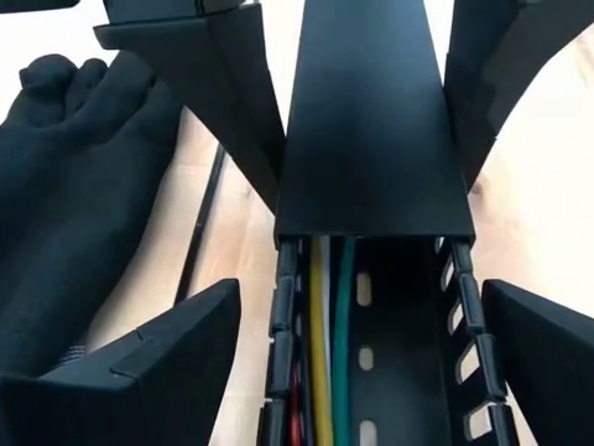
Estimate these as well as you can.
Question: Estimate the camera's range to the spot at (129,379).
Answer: The spot at (129,379) sits about 58 mm away.

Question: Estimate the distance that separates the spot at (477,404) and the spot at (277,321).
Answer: Best guess: 47 mm.

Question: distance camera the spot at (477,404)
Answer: It's 84 mm away.

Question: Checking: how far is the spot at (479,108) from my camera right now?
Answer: Around 102 mm.

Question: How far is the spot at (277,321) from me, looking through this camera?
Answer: Its depth is about 90 mm.

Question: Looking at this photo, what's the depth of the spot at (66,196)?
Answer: Roughly 158 mm.

